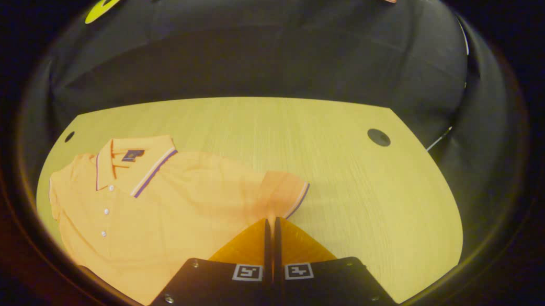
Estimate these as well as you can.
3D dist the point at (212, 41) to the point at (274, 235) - 15.0in
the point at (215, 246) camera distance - 5.5in
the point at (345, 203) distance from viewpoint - 7.2in
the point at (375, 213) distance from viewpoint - 6.8in
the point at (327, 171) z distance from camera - 8.5in
